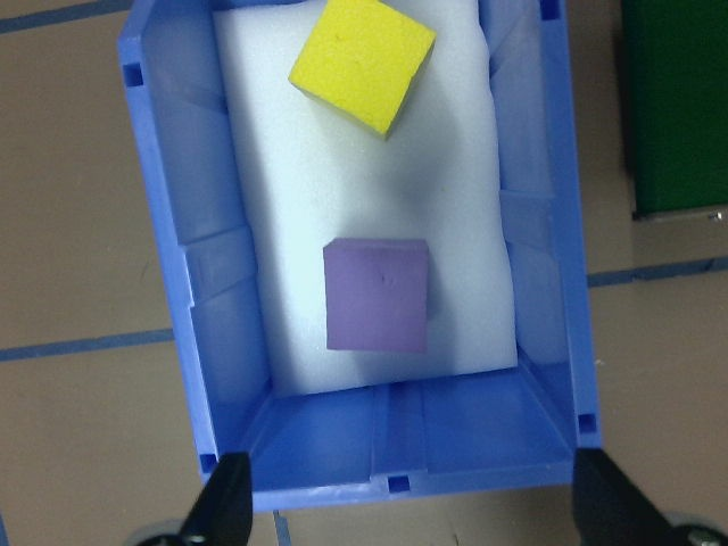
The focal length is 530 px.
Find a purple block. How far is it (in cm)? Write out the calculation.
Location: (375, 275)
Opposite edges: (327, 294), (426, 296)
Size in the image = √((426 - 327)² + (296 - 294)²) = 99 px
Real size ≈ 5.6 cm
Depth = focal length × real size / size in the image = 530 × 5.6 / 99 = 30.0 cm
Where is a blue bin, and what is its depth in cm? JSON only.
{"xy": [502, 429], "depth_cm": 29.5}
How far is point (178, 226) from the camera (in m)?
0.257
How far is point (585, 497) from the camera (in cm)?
13.3
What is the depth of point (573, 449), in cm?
26.1
